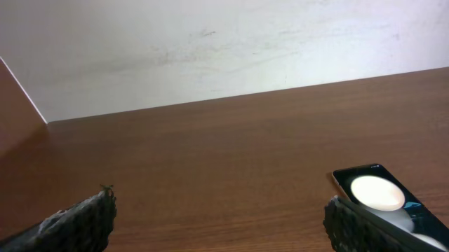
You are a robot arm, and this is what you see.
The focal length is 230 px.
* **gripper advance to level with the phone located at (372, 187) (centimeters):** 15.5
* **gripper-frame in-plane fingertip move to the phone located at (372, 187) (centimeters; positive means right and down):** (+19.0, +12.6)
